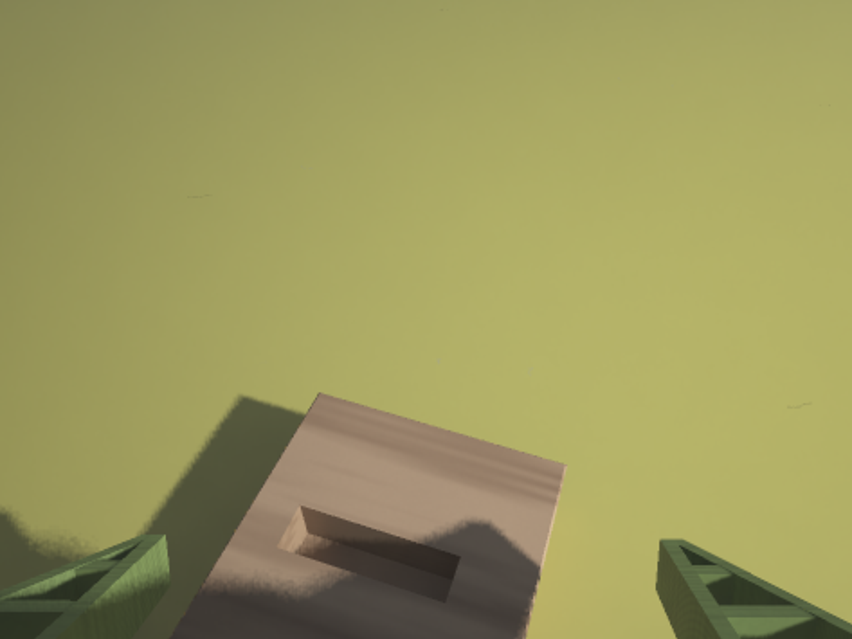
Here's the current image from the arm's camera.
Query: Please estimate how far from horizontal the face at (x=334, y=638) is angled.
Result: approx. 0 degrees
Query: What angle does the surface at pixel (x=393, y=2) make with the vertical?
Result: approx. 90 degrees
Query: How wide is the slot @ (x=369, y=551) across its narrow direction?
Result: approx. 1.0 centimetres
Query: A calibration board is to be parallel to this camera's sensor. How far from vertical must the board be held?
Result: approx. 45 degrees
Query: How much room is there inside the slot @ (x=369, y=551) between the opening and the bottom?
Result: approx. 1.3 centimetres
